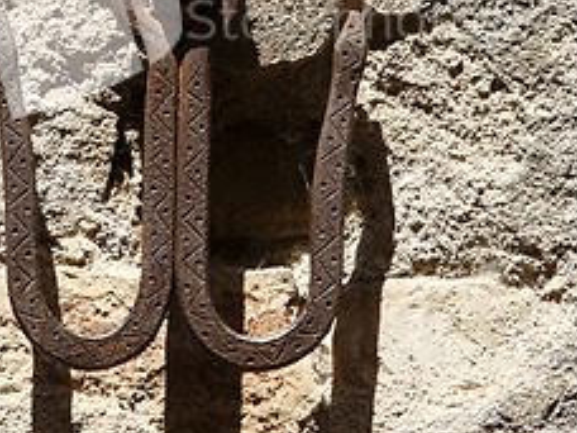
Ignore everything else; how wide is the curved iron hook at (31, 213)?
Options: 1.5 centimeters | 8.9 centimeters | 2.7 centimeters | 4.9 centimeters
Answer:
4.9 centimeters
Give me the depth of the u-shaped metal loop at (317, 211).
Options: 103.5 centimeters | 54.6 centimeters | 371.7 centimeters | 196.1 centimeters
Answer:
54.6 centimeters
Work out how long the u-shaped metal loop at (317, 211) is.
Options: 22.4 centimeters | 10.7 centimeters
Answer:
10.7 centimeters
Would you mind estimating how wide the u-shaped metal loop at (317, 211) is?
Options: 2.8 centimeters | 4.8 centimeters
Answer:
4.8 centimeters
